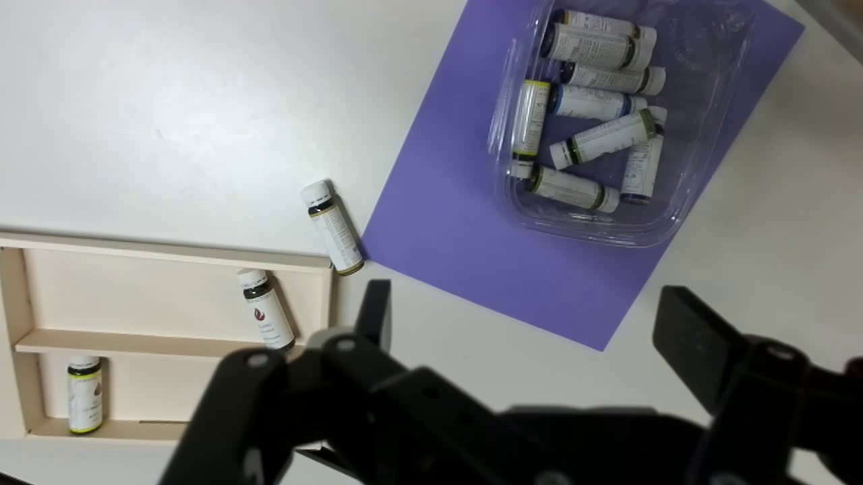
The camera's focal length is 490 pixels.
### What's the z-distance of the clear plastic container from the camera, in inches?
15.8

